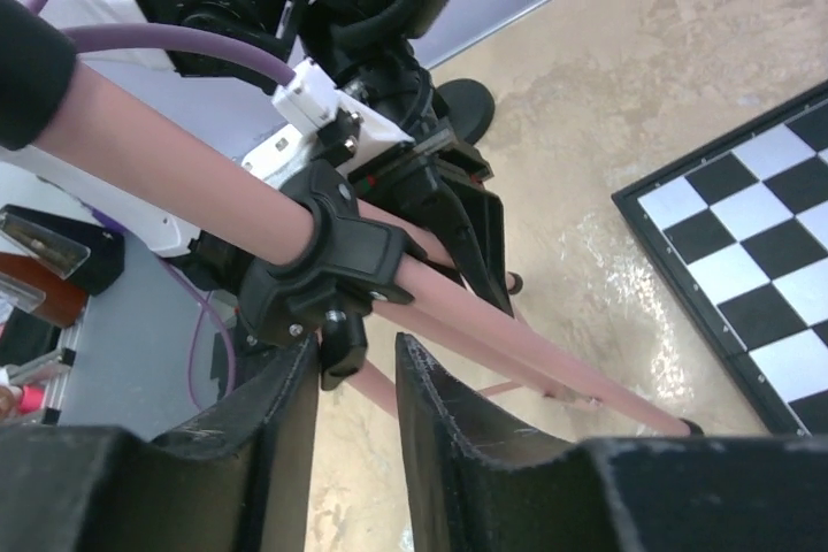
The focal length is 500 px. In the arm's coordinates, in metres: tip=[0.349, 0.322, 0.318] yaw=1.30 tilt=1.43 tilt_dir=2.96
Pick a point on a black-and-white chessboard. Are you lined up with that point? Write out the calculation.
Black-and-white chessboard: pixel (733, 213)
Going straight down, the gripper lands at: (354, 371)
Gap right in the picture ≈ 0.157 m
Gap up in the picture ≈ 0.182 m
Picture right, in the arm's axes = (cos(yaw), sin(yaw)) = (cos(1.30), sin(1.30)) = (0.267, 0.964)
Picture up, in the arm's axes = (-sin(yaw), cos(yaw)) = (-0.964, 0.267)
Move = gap right × picture right + gap up × picture up = 0.157 × (0.267, 0.964) + 0.182 × (-0.964, 0.267) = (-0.134, 0.200) m
Target = tip + move = (0.349, 0.322) + (-0.134, 0.200) = (0.215, 0.522) m
Length of the move = √((-0.134)² + 0.200²) = 0.241 m
Lined up (within 0.02 m)? 0.241 ≥ 0.02, so no
